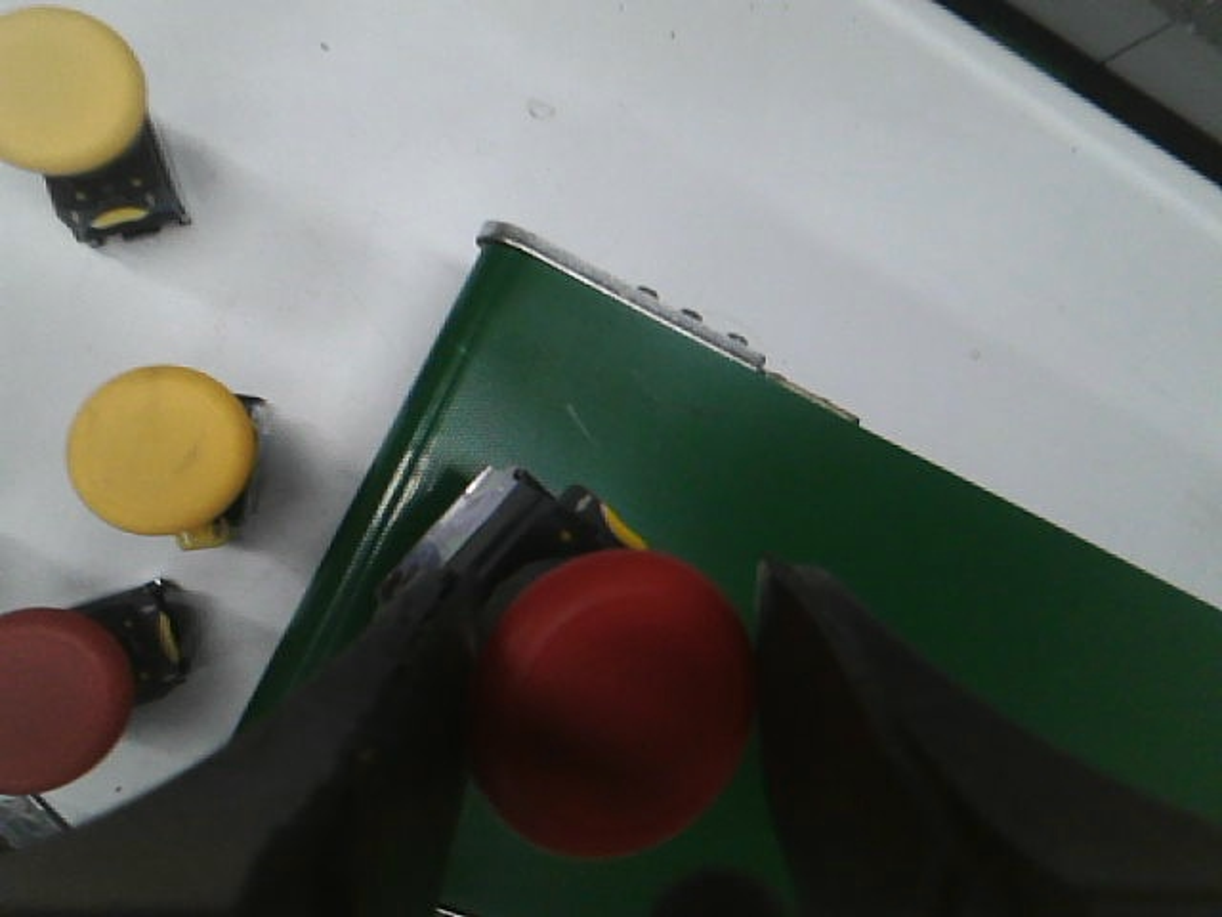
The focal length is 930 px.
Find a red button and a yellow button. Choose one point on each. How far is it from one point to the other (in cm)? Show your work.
Red button: pixel (65, 673), depth ≈ 19.7 cm
Yellow button: pixel (163, 444), depth ≈ 20.8 cm
Gap across the image ≈ 5.0 cm
Depth gap = 20.8 − 19.7 = 1.1 cm
Straight-line distance = √(gap across the image² + depth gap²) = √(5.0² + 1.1²) = 5.1 cm
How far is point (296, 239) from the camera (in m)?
0.289
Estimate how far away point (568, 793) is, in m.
0.112
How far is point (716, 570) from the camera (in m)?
0.242
